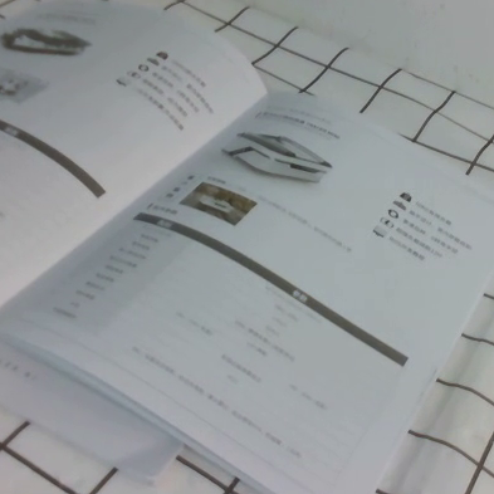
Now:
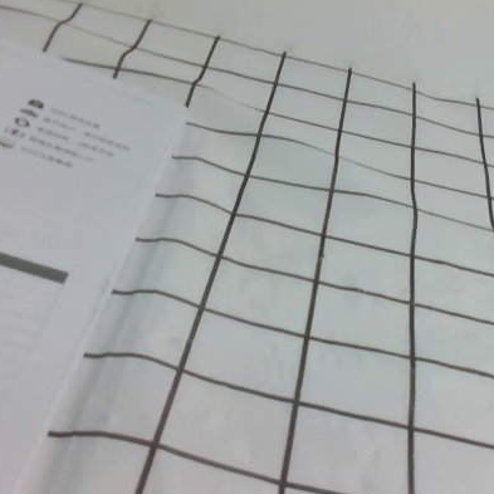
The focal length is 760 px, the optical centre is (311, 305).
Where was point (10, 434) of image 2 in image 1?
[352, 485]
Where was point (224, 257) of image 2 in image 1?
out of view
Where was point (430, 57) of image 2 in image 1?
out of view
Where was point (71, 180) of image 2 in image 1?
[421, 272]
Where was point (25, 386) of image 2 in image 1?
[366, 448]
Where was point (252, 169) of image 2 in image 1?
out of view
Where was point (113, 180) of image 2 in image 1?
[454, 277]
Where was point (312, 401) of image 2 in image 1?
out of view
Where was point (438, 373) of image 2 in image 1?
out of view
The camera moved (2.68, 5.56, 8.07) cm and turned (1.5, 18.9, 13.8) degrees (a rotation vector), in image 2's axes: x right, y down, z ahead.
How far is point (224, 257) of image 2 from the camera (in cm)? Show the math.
In image 1: out of view, so can't triangulate
Depth by eye: about 35.7 cm
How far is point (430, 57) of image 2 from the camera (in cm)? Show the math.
In image 1: out of view, so can't triangulate
Depth by eye: about 53.3 cm
